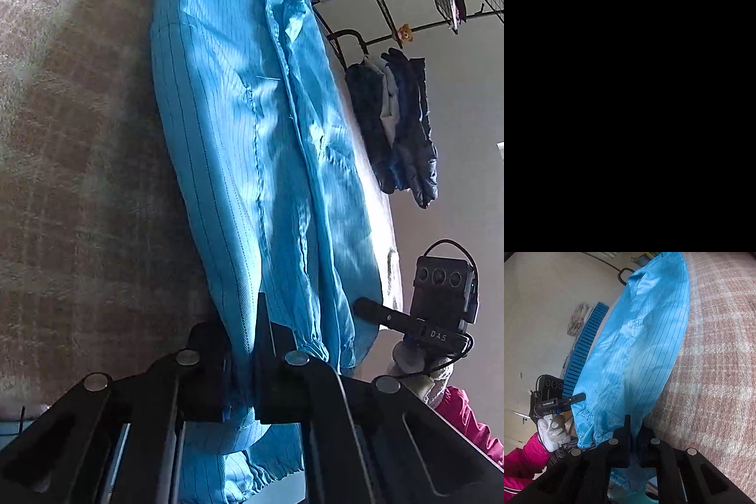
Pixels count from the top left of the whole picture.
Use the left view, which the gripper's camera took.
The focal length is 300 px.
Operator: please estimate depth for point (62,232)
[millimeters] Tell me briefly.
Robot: From where the picture was taken, point (62,232) is about 98 mm away.
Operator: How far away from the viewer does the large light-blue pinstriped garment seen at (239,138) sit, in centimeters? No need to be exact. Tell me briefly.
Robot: The depth of the large light-blue pinstriped garment seen at (239,138) is 17 cm.
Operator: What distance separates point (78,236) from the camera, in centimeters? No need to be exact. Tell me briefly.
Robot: Looking through the camera, point (78,236) is about 10 cm away.
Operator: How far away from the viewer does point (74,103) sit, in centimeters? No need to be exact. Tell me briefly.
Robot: In camera coordinates, point (74,103) has a depth of 10 cm.
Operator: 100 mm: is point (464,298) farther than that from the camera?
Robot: yes
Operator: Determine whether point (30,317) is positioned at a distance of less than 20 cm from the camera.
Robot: yes
